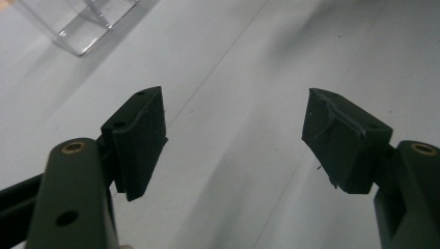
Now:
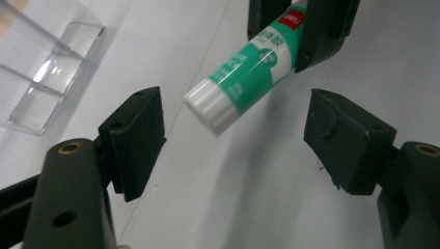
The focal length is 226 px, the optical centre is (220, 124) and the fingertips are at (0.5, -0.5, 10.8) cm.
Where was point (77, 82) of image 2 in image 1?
[126, 20]
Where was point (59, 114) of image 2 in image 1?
[104, 43]
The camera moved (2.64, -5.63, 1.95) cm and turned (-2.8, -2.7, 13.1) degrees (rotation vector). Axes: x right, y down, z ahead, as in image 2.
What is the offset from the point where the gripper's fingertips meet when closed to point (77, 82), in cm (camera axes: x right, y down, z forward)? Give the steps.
Same point in image 1: (126, 20)
Lens distortion: small
Corrected for the turn = (126, 20) rotated by (2.8, 2.7, -13.1) degrees = (114, 32)
Disparity in y = 32 − 82 = -50 px
Pixels from centre = 32 − 124 = -92 px
Depth = (focal length × move down − pixels from centre × move ahead) / disparity = (226 × (-5.63) − (-92) × 1.95) / (-50) = (-1272.38 − (-179.4)) / (-50) = -1092.98 / (-50) = 21.9 cm
Right of the camera = (x − centre x) × depth / focal length = (77 − 220) × 21.9 / 226 = -13.9 cm
Down from the camera = (y − centre y) × depth / focal length = (82 − 124) × 21.9 / 226 = -4.1 cm
Offset = (right, down, depth) − fingertips = (-13.9, -4.1, 21.9) − (0.5, -0.5, 10.8) = (-14.4, -3.6, 11.1) cm
Between the fingers? no
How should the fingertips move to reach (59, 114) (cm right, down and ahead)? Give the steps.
Same point in image 1: (104, 43)
Lens distortion: small
Corrected for the turn = (104, 43) rotated by (2.8, 2.7, -13.1) degrees = (99, 60)
Disparity in y = 60 − 114 = -54 px
Pixels from centre = 60 − 124 = -64 px
Depth = (focal length × move down − pixels from centre × move ahead) / disparity = (226 × (-5.63) − (-64) × 1.95) / (-54) = (-1272.38 − (-124.8)) / (-54) = -1147.58 / (-54) = 21.3 cm
Right of the camera = (x − centre x) × depth / focal length = (59 − 220) × 21.3 / 226 = -15.2 cm
Down from the camera = (y − centre y) × depth / focal length = (114 − 124) × 21.3 / 226 = -0.9 cm
Offset = (right, down, depth) − fingertips = (-15.2, -0.9, 21.3) − (0.5, -0.5, 10.8) = (-15.7, -0.4, 10.5) cm
Between the fingers? no
